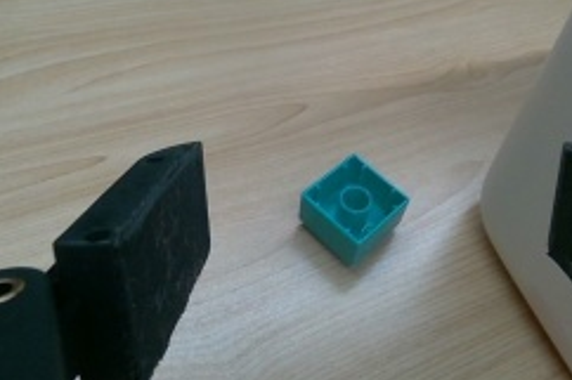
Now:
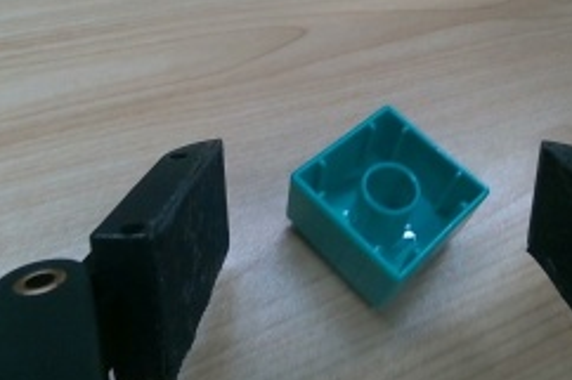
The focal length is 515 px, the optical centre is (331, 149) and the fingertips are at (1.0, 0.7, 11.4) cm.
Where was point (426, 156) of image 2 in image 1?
[376, 182]
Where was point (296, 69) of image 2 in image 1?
[301, 131]
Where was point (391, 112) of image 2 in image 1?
[355, 156]
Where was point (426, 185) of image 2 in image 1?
[375, 197]
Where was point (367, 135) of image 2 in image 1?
[342, 170]
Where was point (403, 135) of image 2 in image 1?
[363, 170]
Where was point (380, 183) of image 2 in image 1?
[349, 196]
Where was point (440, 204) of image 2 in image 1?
[384, 207]
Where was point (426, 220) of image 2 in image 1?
[377, 216]
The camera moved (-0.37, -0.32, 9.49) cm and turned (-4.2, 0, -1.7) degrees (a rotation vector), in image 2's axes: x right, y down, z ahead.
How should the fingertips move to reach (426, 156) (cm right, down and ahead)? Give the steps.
In image 1: (376, 182)
Lens distortion: small
Corrected for the turn = (376, 182) rotated by (4.2, 0, 1.7) degrees = (375, 146)
Shift in x = 375 − 426 = -51 px
Pixels from centre = 375 − 331 = 44 px
Depth = (focal length × move right − pixels from centre × move ahead) ÷ shift = (515 × (-0.37) − 44 × 9.49) ÷ (-51) = (-190.55 − 417.56) ÷ (-51) = -608.11 ÷ (-51) = 11.9 cm
Right of the camera = (x − centre x) × depth ÷ focal length = (426 − 331) × 11.9 ÷ 515 = 2.2 cm
Down from the camera = (y − centre y) × depth ÷ focal length = (156 − 149) × 11.9 ÷ 515 = 0.2 cm
Offset = (right, down, depth) − fingertips = (2.2, 0.2, 11.9) − (1.0, 0.7, 11.4) = (1.2, -0.5, 0.5) cm
Between the fingers? maybe
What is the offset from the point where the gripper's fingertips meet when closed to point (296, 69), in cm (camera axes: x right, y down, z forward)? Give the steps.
In image 1: (301, 131)
Lens distortion: small
Corrected for the turn = (301, 131) rotated by (4.2, 0, 1.7) degrees = (302, 92)
Shift in y = 92 − 69 = 23 px
Pixels from centre = 92 − 149 = -57 px
Depth = (focal length × move down − pixels from centre × move ahead) ÷ shift = (515 × (-0.32) − (-57) × 9.49) ÷ 23 = (-164.8 − (-540.93)) ÷ 23 = 376.13 ÷ 23 = 16.4 cm
Right of the camera = (x − centre x) × depth ÷ focal length = (296 − 331) × 16.4 ÷ 515 = -1.1 cm
Down from the camera = (y − centre y) × depth ÷ focal length = (69 − 149) × 16.4 ÷ 515 = -2.5 cm
Offset = (right, down, depth) − fingertips = (-1.1, -2.5, 16.4) − (1.0, 0.7, 11.4) = (-2.1, -3.2, 5.0) cm
Between the fingers? no
